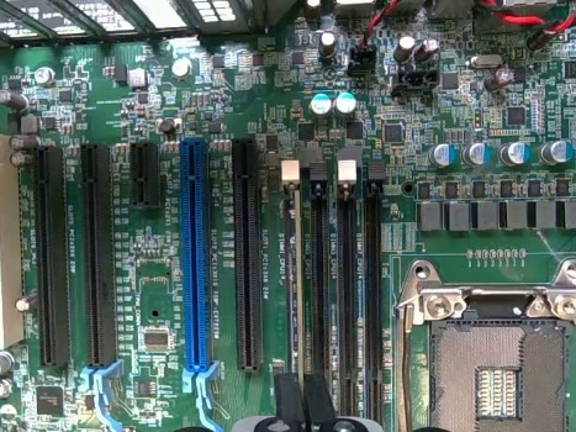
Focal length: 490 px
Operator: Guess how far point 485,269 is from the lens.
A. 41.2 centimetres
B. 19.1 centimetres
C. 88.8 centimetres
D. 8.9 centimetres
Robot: B.
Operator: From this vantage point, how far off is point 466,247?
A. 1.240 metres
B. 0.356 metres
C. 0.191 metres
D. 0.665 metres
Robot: C.
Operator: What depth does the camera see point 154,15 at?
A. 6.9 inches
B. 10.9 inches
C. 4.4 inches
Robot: A.
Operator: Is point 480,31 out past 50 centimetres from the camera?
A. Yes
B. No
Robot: B.
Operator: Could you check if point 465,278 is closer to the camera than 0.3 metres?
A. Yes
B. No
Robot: A.
